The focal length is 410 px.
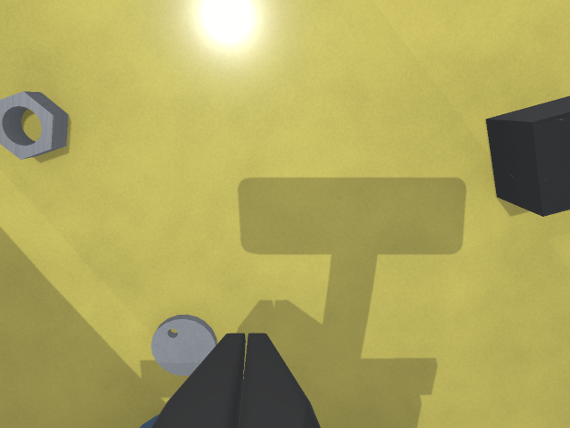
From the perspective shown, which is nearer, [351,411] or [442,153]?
[442,153]

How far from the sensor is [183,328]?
159 mm

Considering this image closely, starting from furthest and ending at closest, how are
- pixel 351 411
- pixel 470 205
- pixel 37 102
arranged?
pixel 351 411 → pixel 470 205 → pixel 37 102

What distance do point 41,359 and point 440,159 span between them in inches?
6.92

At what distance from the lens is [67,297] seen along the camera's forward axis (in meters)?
0.159

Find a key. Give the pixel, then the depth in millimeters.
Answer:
(183, 343), 161 millimeters

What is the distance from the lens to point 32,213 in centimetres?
15.0

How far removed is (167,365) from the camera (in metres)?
0.163

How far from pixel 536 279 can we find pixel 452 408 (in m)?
0.066

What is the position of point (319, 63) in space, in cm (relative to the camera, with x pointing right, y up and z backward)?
(1.2, 5.1, -13.8)

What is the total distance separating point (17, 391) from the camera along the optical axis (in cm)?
17.0

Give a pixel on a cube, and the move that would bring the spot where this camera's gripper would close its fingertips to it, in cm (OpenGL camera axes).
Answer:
(533, 156), offset (8.4, 5.0, -1.1)

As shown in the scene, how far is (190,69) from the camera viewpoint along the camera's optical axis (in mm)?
138

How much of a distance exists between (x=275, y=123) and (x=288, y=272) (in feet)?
0.185

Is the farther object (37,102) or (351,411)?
(351,411)

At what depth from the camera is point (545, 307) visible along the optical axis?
16.3 cm

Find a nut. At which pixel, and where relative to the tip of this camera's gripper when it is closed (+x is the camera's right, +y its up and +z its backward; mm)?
(47, 117), offset (-66, 65, -22)

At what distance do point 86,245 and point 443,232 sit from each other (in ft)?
0.444

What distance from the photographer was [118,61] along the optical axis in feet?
0.450

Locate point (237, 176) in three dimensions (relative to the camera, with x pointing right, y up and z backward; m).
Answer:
(-0.017, 0.013, -0.148)
